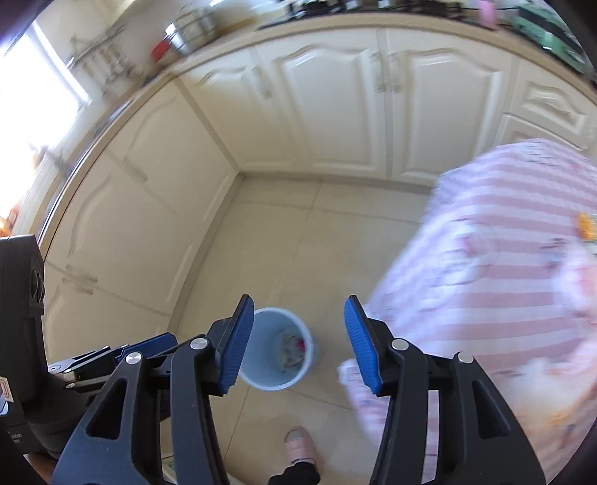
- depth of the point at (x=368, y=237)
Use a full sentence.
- The point at (x=368, y=237) has a depth from the camera of 92.7 centimeters.
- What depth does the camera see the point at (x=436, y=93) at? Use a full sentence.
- In camera coordinates, the point at (x=436, y=93) has a depth of 48.1 centimeters.
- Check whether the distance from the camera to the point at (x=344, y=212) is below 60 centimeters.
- nope
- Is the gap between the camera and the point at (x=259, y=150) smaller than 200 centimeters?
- yep
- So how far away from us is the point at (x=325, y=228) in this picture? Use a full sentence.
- In camera coordinates, the point at (x=325, y=228) has a depth of 100.7 centimeters.
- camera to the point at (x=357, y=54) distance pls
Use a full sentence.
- The point at (x=357, y=54) lies at roughly 46.9 centimeters from the camera.
